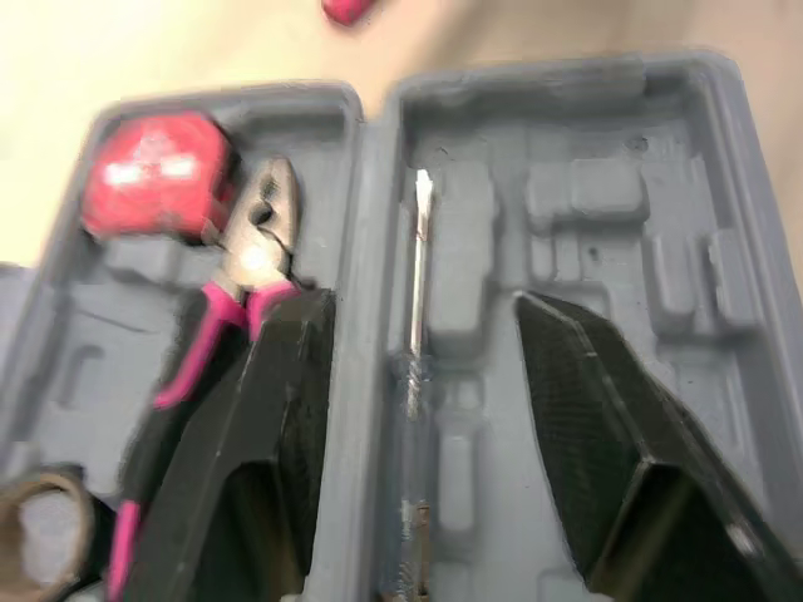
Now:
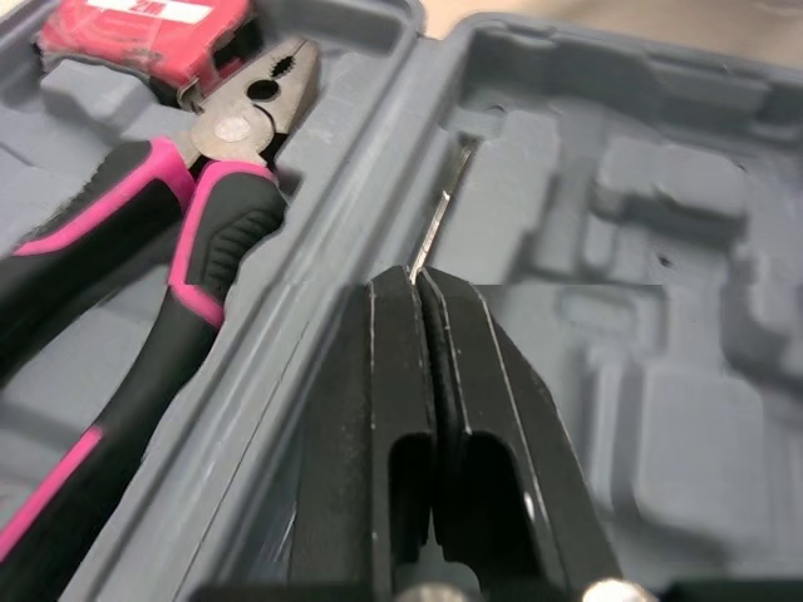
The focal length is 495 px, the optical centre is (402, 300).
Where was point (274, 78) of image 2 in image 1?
[265, 199]
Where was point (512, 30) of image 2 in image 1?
[431, 87]
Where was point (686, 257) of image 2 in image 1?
[610, 245]
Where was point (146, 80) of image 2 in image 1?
[174, 234]
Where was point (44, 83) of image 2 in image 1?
[109, 264]
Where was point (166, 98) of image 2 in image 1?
[193, 241]
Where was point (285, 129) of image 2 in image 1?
[290, 244]
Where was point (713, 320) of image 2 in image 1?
[633, 297]
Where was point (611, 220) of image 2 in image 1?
[546, 235]
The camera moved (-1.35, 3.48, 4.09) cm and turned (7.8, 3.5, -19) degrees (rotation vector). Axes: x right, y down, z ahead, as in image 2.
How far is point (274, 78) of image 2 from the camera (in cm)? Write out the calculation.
Match in image 1: (265, 199)
Lens distortion: small
With the camera's turn undone = (265, 199) rotated by (-7.8, -3.5, 19) degrees = (265, 222)
Shift in y = 222 - 78 = 144 px
Pixels from centre = 222 - 300 = -78 px
Depth = (focal length * move down - pixels from centre * move ahead) / shift = (495 * 3.48 - (-78) * 4.09) / 144 = (1722.6 - (-319.02)) / 144 = 2041.62 / 144 = 14.2 cm
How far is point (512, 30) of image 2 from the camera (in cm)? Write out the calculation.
Match in image 1: (431, 87)
Lens distortion: small
With the camera's turn undone = (431, 87) rotated by (-7.8, -3.5, 19) degrees = (454, 177)
Shift in y = 177 - 30 = 147 px
Pixels from centre = 177 - 300 = -123 px
Depth = (focal length * move down - pixels from centre * move ahead) / shift = (495 * 3.48 - (-123) * 4.09) / 147 = (1722.6 - (-503.07)) / 147 = 2225.67 / 147 = 15.1 cm
